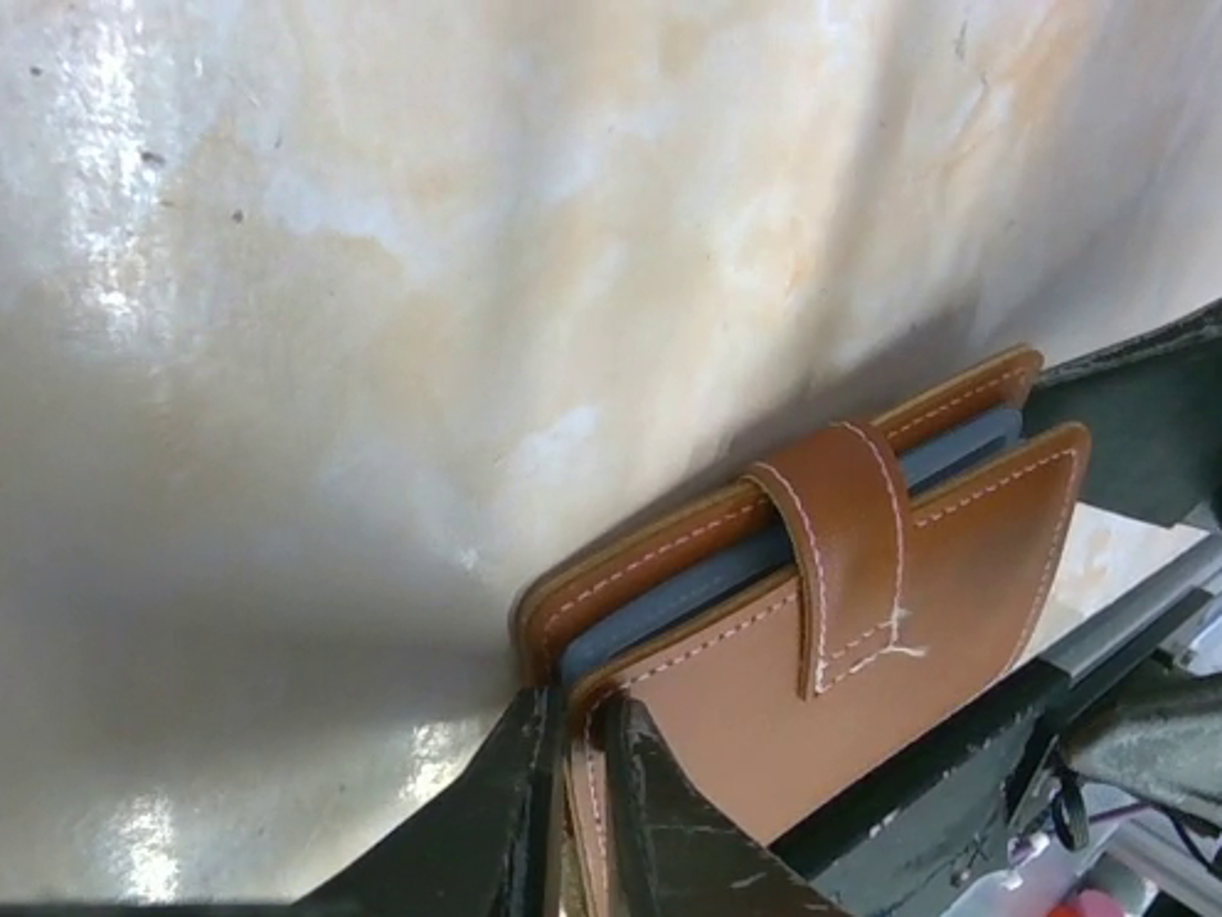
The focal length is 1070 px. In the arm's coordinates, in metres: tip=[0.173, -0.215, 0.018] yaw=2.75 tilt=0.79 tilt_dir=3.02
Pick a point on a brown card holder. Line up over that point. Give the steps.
Brown card holder: at (838, 659)
Going straight down, the gripper lands at: (576, 725)
Gap right in the image ≈ 0.044 m
Gap up in the image ≈ -0.006 m (measured in the arm's xy plane; from this camera angle, the point appears above the landing spot)
Image right, in the arm's axes = (cos(yaw), sin(yaw)) = (cos(2.75), sin(2.75)) = (-0.924, 0.382)
Image up, in the arm's axes = (-sin(yaw), cos(yaw)) = (-0.382, -0.924)
Move = gap right × image right + gap up × image up = 0.044 × (-0.924, 0.382) + (-0.006) × (-0.382, -0.924) = (-0.038, 0.022) m
Goal = tip + move = (0.173, -0.215) + (-0.038, 0.022) = (0.135, -0.193) m
Distance to move = √((-0.038)² + 0.022²) = 0.044 m
Lined up before moving (within 0.02 m)? 0.044 ≥ 0.02, so no
